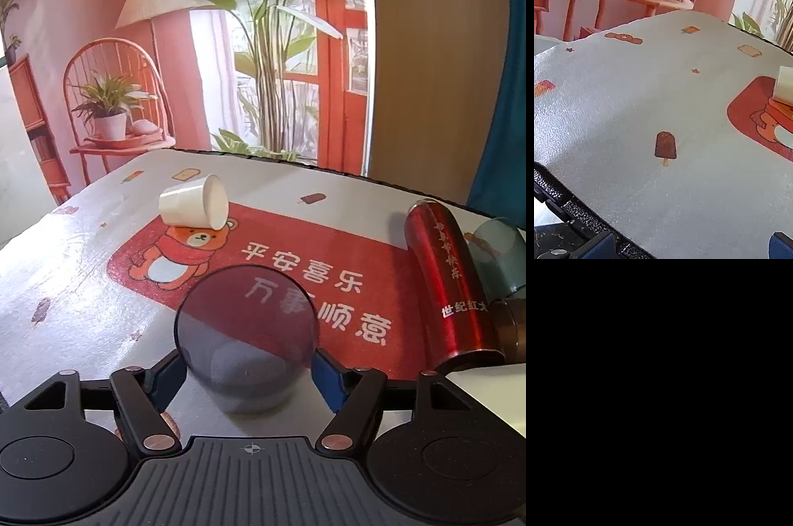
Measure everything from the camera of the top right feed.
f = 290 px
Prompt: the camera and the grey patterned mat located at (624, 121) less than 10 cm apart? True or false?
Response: False.

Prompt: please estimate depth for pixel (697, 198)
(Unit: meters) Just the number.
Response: 0.245

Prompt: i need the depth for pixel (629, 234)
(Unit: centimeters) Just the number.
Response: 20.9

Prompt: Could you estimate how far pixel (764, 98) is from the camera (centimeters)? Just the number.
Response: 39.3

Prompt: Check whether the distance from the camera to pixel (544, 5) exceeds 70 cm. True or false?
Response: True.

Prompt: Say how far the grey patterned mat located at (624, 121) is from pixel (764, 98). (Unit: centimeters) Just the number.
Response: 20.6

